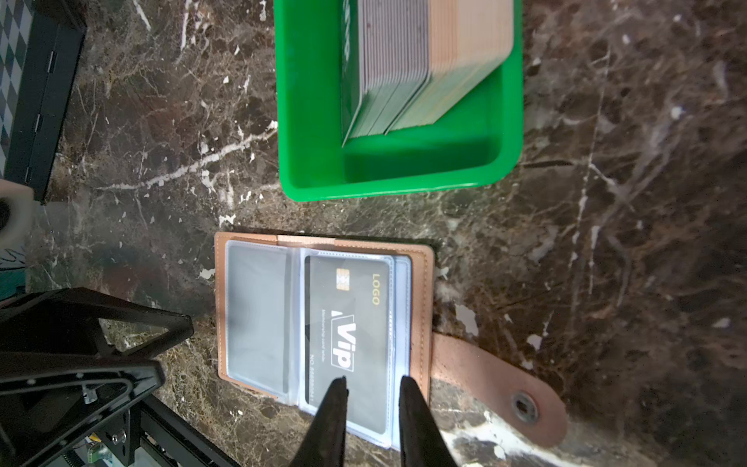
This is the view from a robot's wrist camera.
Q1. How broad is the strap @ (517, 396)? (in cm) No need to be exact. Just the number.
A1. 2

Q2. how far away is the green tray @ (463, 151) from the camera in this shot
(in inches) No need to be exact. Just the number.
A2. 5

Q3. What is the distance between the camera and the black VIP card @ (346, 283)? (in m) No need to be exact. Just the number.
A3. 0.14

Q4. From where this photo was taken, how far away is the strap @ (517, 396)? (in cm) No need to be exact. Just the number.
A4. 11

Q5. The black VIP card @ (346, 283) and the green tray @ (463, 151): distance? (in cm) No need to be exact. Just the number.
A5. 9

